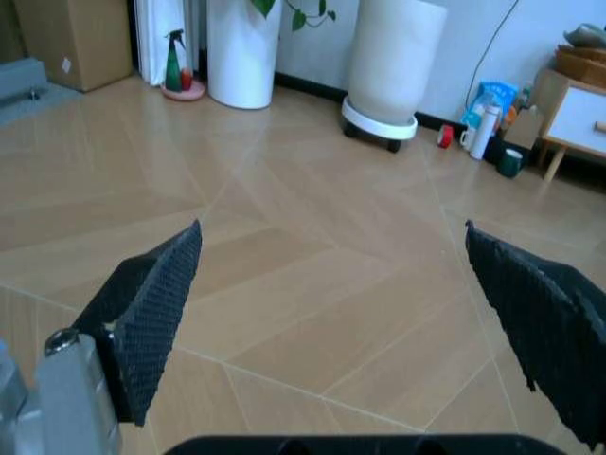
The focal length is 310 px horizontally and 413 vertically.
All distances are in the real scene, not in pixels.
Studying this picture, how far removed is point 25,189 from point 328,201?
91.7 cm

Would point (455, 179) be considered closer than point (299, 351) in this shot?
No

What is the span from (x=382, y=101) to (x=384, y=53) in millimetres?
158

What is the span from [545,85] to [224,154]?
1690mm

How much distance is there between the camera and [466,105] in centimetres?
185.2

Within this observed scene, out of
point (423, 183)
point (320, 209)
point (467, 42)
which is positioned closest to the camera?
point (320, 209)

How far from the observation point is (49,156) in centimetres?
98.3

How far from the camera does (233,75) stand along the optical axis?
151.1 cm

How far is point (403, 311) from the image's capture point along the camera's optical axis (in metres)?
0.801

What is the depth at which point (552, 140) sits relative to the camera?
61.06 inches

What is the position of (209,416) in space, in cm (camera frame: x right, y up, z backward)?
(-16.3, -25.1, -54.2)

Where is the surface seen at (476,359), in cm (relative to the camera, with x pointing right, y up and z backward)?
(42.7, -23.8, -73.6)

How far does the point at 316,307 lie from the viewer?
75.7 cm

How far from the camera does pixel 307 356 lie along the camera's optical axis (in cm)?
65.8

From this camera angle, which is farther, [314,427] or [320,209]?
[320,209]

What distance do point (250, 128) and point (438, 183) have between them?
0.892 m

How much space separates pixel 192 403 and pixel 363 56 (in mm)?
1303

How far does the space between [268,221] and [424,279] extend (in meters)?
0.490

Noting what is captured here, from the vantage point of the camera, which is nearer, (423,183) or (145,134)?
(145,134)

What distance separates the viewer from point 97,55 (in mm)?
1387

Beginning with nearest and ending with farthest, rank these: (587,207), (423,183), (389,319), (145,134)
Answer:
(389,319), (145,134), (423,183), (587,207)

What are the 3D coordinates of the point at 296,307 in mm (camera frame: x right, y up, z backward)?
(-9, -143, -745)

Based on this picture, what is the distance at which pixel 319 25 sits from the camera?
1.843 m
